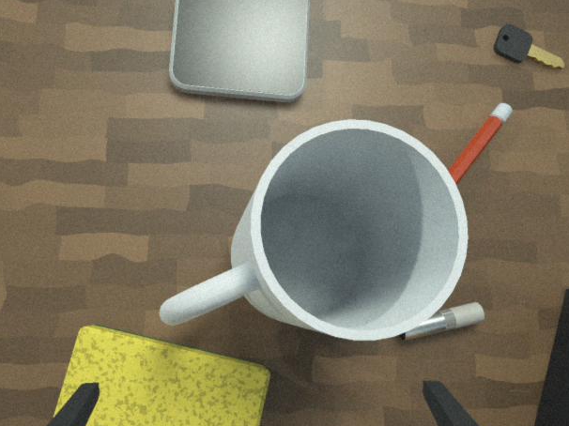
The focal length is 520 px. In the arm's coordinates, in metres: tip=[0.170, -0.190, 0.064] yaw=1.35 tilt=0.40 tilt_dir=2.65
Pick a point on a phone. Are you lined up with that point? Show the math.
Phone: at (241, 25)
Going straight down, the gripper lands at: (231, 343)
Error right in the picture ≈ 0.005 m
Error up in the picture ≈ 0.168 m
Picture right, in the arm's axes = (cos(yaw), sin(yaw)) = (cos(1.35), sin(1.35)) = (0.219, 0.976)
Picture up, in the arm's axes = (-sin(yaw), cos(yaw)) = (-0.976, 0.219)
Move = error right × picture right + error up × picture up = 0.005 × (0.219, 0.976) + 0.168 × (-0.976, 0.219) = (-0.163, 0.042) m
Goal = tip + move = (0.170, -0.190) + (-0.163, 0.042) = (0.007, -0.148) m
Length of the move = √((-0.163)² + 0.042²) = 0.168 m
Lined up (within 0.02 m)? 0.168 ≥ 0.02, so no
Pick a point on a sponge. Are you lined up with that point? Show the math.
Sponge: at (163, 399)
Going straight down, the gripper lands at: (231, 343)
Error right in the picture ≈ -0.031 m
Error up in the picture ≈ -0.021 m
Picture right, in the arm's axes = (cos(yaw), sin(yaw)) = (cos(1.35), sin(1.35)) = (0.219, 0.976)
Picture up, in the arm's axes = (-sin(yaw), cos(yaw)) = (-0.976, 0.219)
Move = error right × picture right + error up × picture up = -0.031 × (0.219, 0.976) + (-0.021) × (-0.976, 0.219) = (0.014, -0.035) m
Goal = tip + move = (0.170, -0.190) + (0.014, -0.035) = (0.184, -0.225) m
Length of the move = √(0.014² + (-0.035)²) = 0.038 m
Lined up (within 0.02 m)? 0.038 ≥ 0.02, so no
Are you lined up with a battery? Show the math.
Battery: at (447, 321)
Going straight down, the gripper lands at: (231, 343)
Error right in the picture ≈ 0.110 m
Error up in the picture ≈ 0.009 m
Picture right, in the arm's axes = (cos(yaw), sin(yaw)) = (cos(1.35), sin(1.35)) = (0.219, 0.976)
Picture up, in the arm's axes = (-sin(yaw), cos(yaw)) = (-0.976, 0.219)
Move = error right × picture right + error up × picture up = 0.110 × (0.219, 0.976) + 0.009 × (-0.976, 0.219) = (0.015, 0.109) m
Goal = tip + move = (0.170, -0.190) + (0.015, 0.109) = (0.185, -0.081) m
Length of the move = √(0.015² + 0.109²) = 0.110 m
Lined up (within 0.02 m)? 0.110 ≥ 0.02, so no
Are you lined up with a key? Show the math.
Key: at (523, 48)
Going straight down, the gripper lands at: (231, 343)
Error right in the picture ≈ 0.171 m
Error up in the picture ≈ 0.164 m
Picture right, in the arm's axes = (cos(yaw), sin(yaw)) = (cos(1.35), sin(1.35)) = (0.219, 0.976)
Picture up, in the arm's axes = (-sin(yaw), cos(yaw)) = (-0.976, 0.219)
Move = error right × picture right + error up × picture up = 0.171 × (0.219, 0.976) + 0.164 × (-0.976, 0.219) = (-0.123, 0.203) m
Goal = tip + move = (0.170, -0.190) + (-0.123, 0.203) = (0.047, 0.013) m
Length of the move = √((-0.123)² + 0.203²) = 0.237 m
Lined up (within 0.02 m)? 0.237 ≥ 0.02, so no
